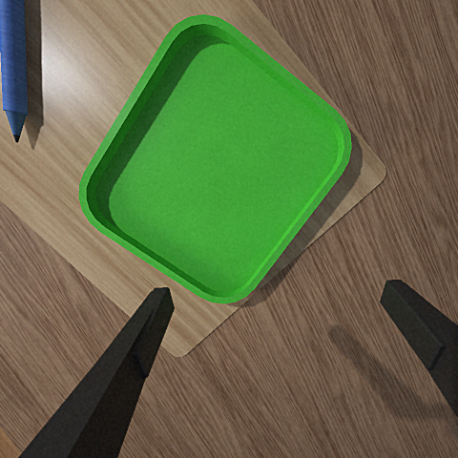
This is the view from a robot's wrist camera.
To be aimed dead at the tray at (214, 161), I should move in my camera view up.
The alignment correction needed for the marker in the gripper's frame is 0.20 m left and 0.12 m up.
The forward distance from the fingertips along the approach axis to the marker is 0.14 m.
For alignment with the tray, the direction of travel is left.
Along the gripper's pointing direction, the point at (8, 179) lies ahead of the fingertips by 0.13 m.
To line the gripper up with the point at (8, 179), it should move 0.24 m left and 0.02 m up.
